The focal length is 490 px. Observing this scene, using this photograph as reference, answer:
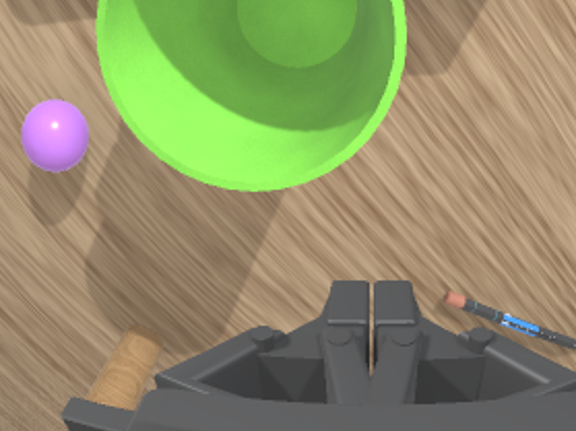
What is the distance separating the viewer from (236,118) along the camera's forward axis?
0.178m

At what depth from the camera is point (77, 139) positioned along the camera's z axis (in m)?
0.245

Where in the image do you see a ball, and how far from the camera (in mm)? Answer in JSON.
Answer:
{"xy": [54, 135], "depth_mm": 235}

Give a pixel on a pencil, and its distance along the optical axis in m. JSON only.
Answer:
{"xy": [508, 320], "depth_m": 0.279}

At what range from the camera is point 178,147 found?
0.152m

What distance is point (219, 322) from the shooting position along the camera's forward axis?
322 mm

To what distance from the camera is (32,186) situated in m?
0.299

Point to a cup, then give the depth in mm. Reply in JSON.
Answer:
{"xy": [250, 31], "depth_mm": 223}

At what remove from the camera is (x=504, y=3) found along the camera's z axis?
198 mm
